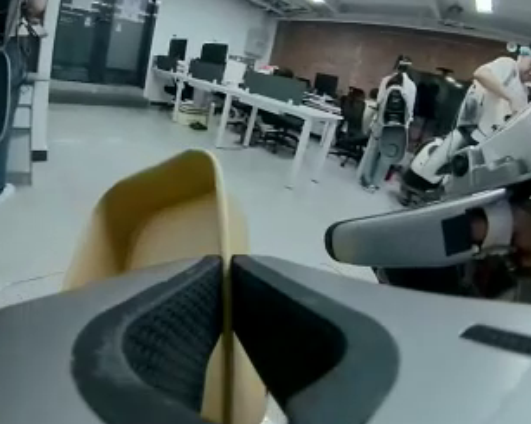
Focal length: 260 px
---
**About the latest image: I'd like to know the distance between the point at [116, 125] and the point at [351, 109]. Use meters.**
3.19

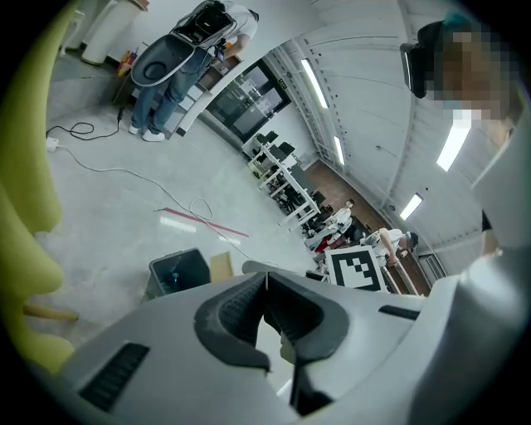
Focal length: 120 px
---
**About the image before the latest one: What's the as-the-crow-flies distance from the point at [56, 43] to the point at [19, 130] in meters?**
2.95

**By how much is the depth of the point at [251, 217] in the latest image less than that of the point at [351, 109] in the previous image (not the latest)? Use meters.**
1.84

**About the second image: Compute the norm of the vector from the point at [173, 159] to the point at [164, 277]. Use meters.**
1.12

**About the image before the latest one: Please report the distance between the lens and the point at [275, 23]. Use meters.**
4.68

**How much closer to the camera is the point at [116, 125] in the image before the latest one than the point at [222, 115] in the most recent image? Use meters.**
0.48

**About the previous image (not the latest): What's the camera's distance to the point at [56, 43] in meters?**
2.53

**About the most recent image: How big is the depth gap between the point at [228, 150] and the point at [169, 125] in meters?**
1.99

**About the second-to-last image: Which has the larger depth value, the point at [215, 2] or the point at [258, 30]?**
point at [258, 30]

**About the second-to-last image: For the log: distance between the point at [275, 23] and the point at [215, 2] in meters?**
1.59

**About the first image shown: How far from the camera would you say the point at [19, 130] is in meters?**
1.08

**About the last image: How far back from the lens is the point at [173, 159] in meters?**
1.03

